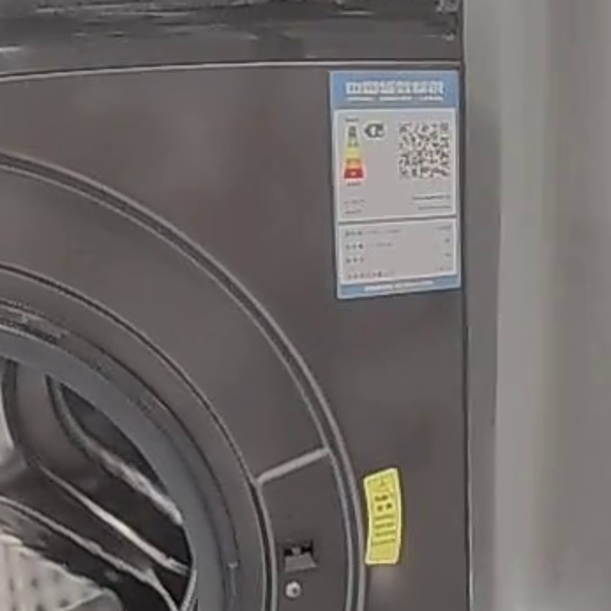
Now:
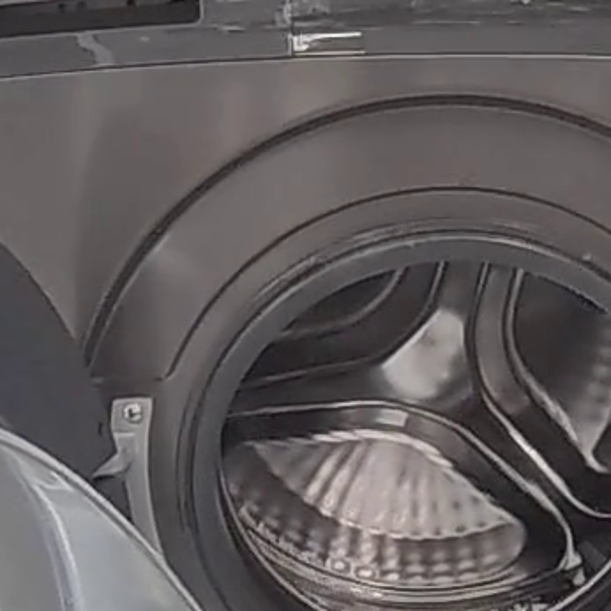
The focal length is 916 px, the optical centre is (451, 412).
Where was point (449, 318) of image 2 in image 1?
out of view
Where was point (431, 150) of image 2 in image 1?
out of view
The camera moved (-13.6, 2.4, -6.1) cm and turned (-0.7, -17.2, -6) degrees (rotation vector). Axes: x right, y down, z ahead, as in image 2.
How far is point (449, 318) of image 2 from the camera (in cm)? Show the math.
Match in image 1: out of view, so can't triangulate
Depth ≈ 77.8 cm
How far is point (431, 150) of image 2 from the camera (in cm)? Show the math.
Match in image 1: out of view, so can't triangulate
Depth ≈ 47.3 cm
